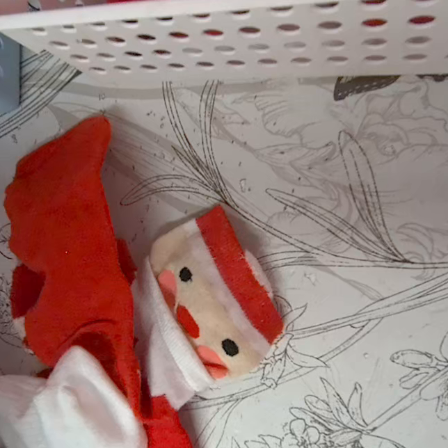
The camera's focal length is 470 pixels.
To place the long red sock at [72, 247] at the Santa-face sock at [217, 305], which direction across the image would it travel, left or right?
right

Fingers open to 10 cm. Is the Santa-face sock at [217, 305] too wide for them?
nope

The Santa-face sock at [217, 305] is the target. Which way does the white sock at [65, 422] have to move in the image to reach it, right or left?
right

To reach the Santa-face sock at [217, 305], which vertical direction in the picture must the white sock at [65, 422] travel?
up

vertically in the picture, does the long red sock at [72, 247] go down or up to reach the white sock at [65, 422]?
down

